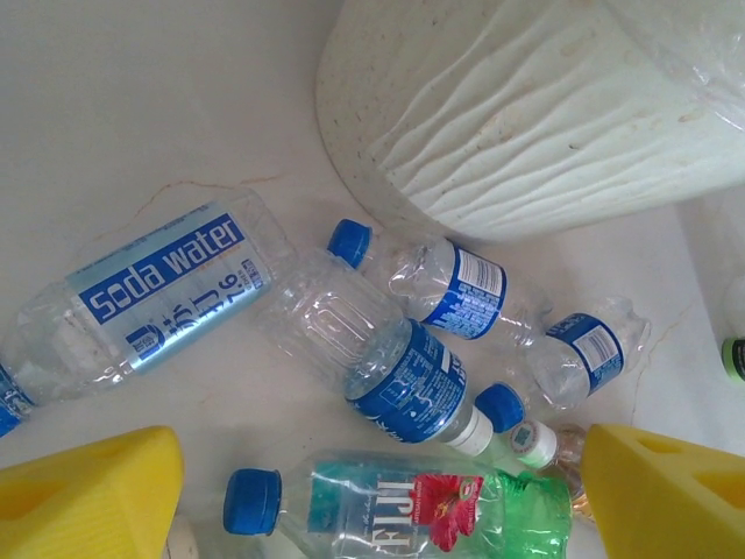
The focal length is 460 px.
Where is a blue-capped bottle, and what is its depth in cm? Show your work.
Position in the image: (107, 323)
Opposite edges: (102, 257), (157, 362)
Span in pixels = √((157 - 102)² + (362 - 257)²) = 119 px
Real span ≈ 5.3 cm
Depth = focal length × real span / span in pixels = 460 × 5.3 / 119 = 20.5 cm
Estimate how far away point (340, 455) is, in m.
0.255
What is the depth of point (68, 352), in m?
0.189
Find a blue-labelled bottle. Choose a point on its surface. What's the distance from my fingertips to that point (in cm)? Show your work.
Where the fingertips would meet: pixel (380, 449), depth ≈ 9.4 cm
Blue-labelled bottle: pixel (327, 317), depth ≈ 23.8 cm
Forward = object depth - fingertip depth = 23.8 - 9.4 = 14.4 cm
Right of the fingertips ≈ -2.5 cm
Down from the fingertips ≈ -1.5 cm
Total distance = √(forward² + right² + down²) = √(14.4² + (-2.5)² + (-1.5)²) = 14.7 cm
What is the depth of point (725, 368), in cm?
48.9
